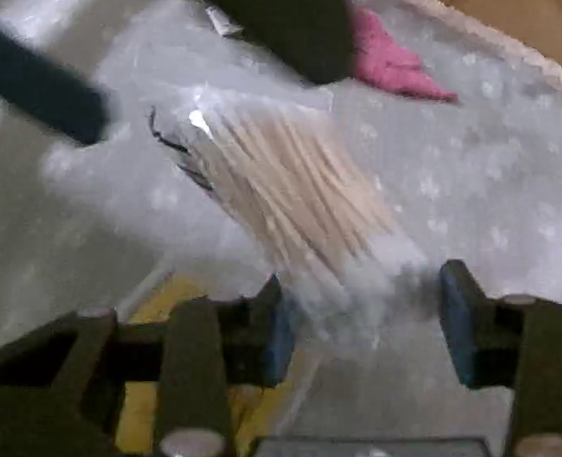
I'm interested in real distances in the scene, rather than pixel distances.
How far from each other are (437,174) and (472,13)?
9.15 inches

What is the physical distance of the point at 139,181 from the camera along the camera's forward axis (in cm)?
21.0

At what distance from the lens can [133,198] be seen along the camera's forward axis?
20.1 cm

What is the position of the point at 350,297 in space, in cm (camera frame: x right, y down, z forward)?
(1.4, 1.4, 12.0)

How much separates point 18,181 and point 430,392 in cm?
14.8

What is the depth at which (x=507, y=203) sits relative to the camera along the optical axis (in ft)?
0.996

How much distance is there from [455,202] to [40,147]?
0.627 feet

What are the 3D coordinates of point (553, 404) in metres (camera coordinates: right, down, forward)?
(0.032, 0.022, 0.064)

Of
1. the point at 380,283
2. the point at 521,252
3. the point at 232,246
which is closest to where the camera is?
the point at 380,283

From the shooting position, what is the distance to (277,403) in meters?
0.158

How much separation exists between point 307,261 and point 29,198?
0.106 meters

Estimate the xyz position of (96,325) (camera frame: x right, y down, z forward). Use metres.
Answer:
(-0.029, 0.016, 0.089)

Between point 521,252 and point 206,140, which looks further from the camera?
point 521,252

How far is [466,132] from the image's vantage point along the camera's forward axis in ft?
1.202

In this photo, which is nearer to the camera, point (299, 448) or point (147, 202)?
point (299, 448)

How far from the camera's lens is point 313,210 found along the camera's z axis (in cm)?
12.8

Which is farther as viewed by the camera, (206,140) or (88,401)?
(206,140)

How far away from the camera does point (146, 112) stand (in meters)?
0.245

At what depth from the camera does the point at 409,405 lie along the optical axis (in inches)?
6.70

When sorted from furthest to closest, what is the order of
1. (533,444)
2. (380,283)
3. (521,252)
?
(521,252) > (380,283) > (533,444)

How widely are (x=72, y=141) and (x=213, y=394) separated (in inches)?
3.79

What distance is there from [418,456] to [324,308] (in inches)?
2.43

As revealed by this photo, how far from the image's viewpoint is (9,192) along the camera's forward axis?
0.178 m
